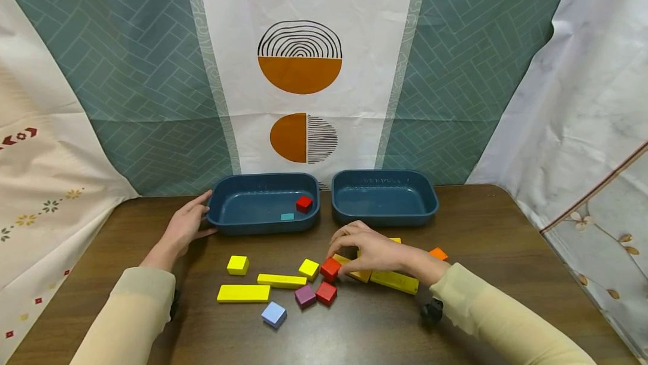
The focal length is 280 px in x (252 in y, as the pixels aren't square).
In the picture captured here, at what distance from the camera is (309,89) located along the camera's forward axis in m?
0.557

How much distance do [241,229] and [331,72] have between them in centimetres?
41.5

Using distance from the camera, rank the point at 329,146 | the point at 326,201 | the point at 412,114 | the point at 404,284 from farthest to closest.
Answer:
1. the point at 326,201
2. the point at 329,146
3. the point at 412,114
4. the point at 404,284

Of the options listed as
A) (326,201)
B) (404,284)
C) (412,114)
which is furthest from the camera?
(326,201)

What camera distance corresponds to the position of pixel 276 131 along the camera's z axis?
2.069ft

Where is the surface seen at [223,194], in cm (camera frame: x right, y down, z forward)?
(-25.2, 3.2, 73.4)

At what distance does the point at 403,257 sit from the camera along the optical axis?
1.524 ft

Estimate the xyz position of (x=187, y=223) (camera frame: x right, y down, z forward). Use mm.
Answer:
(-255, 85, 551)

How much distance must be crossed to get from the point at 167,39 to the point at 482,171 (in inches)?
29.93

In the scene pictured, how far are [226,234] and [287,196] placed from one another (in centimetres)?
17.2

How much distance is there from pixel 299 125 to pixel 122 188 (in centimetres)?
43.7

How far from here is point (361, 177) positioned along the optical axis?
2.396ft

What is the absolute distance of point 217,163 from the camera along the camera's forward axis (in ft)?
2.258

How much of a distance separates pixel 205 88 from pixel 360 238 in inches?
16.26

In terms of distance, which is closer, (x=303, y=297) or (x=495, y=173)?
(x=303, y=297)

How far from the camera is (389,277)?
0.551m

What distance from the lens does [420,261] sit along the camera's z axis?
0.453m

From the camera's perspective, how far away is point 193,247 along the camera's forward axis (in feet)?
2.050

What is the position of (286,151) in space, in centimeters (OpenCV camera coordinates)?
(-8.8, -8.2, 66.7)

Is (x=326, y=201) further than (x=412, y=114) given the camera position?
Yes

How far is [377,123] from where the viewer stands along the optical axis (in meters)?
0.622

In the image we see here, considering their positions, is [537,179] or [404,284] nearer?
[404,284]

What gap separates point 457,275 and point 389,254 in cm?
10.8
